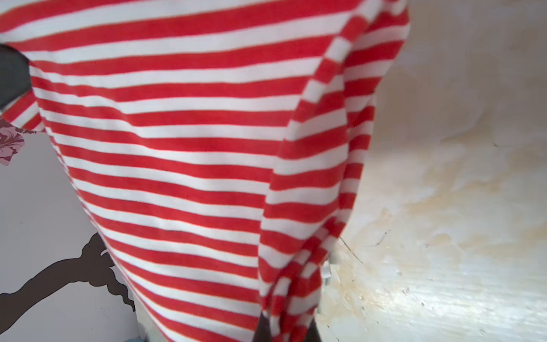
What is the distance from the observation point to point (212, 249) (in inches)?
4.99

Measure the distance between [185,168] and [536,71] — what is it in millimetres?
176

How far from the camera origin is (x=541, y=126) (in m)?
0.117

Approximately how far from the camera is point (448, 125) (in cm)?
14.3

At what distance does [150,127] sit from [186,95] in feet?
0.095

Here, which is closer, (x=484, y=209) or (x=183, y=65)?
(x=183, y=65)

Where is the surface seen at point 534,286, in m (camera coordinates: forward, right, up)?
(0.124, 0.136, -0.056)

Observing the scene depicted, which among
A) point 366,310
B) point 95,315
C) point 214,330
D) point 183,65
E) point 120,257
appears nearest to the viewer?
point 183,65

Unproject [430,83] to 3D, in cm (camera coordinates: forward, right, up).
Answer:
(14.8, 9.5, 4.9)

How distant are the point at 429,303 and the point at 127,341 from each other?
0.627m

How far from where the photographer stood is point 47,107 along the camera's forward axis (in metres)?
0.135

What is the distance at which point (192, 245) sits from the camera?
13.0 centimetres

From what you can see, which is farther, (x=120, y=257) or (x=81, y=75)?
(x=120, y=257)

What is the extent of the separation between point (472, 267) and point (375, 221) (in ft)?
0.199

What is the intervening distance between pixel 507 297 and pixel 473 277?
1.7 cm

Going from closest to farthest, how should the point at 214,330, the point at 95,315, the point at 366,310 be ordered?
the point at 214,330
the point at 366,310
the point at 95,315

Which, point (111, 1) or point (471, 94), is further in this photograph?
point (471, 94)

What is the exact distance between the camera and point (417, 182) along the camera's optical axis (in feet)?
0.520

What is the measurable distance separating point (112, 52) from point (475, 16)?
0.181 meters

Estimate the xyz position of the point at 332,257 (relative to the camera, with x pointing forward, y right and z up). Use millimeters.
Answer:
(210, 50, -68)

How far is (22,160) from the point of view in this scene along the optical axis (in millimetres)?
572

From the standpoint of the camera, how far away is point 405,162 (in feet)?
0.532

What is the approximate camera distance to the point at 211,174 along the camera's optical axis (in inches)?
4.72
